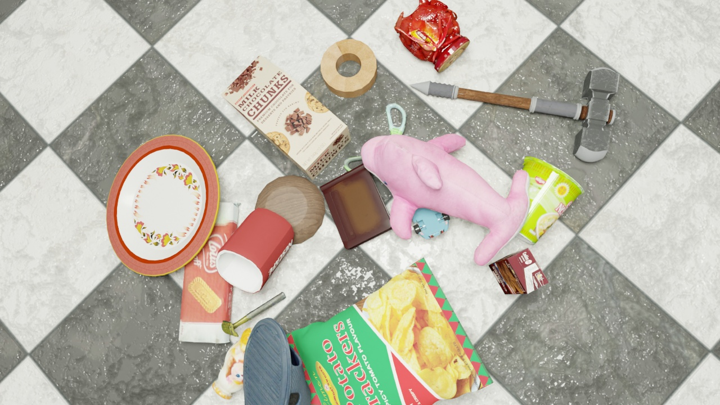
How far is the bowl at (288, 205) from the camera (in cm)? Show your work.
Edge pixels: (267, 183), (317, 230)
Physical size across the view ≈ 11.1 cm
Size in pixels = sqrt((317 - 267)^2 + (230 - 183)^2) = 69 px
Focal length ≈ 520 px
Distance from the camera = focal length * physical size / size in pixels = 520 * 11.1 / 69 = 83.7 cm
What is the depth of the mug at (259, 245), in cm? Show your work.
Edge pixels: (279, 214), (230, 284)
Physical size across the view ≈ 13.0 cm
Size in pixels = sqrt((279 - 230)^2 + (284 - 214)^2) = 85 px
Distance from the camera = focal length * physical size / size in pixels = 520 * 13.0 / 85 = 79.5 cm
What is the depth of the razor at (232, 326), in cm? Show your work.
Edge pixels: (221, 328), (285, 297)
Physical size across the view ≈ 10.9 cm
Size in pixels = sqrt((285 - 221)^2 + (328 - 297)^2) = 71 px
Distance from the camera = focal length * physical size / size in pixels = 520 * 10.9 / 71 = 79.8 cm
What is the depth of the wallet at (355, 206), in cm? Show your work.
Edge pixels: (342, 174), (370, 239)
Physical size across the view ≈ 11.2 cm
Size in pixels = sqrt((370 - 342)^2 + (239 - 174)^2) = 71 px
Distance from the camera = focal length * physical size / size in pixels = 520 * 11.2 / 71 = 82.0 cm
